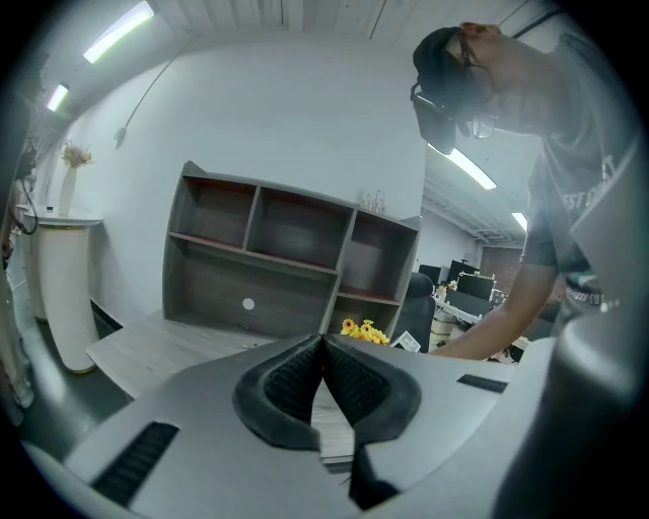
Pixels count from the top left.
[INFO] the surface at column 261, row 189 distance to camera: 36.5 centimeters
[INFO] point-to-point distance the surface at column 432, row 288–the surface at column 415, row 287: 13.5 centimeters
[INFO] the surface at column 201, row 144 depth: 41.6 centimeters
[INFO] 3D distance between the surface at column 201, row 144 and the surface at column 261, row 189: 41.4 centimeters
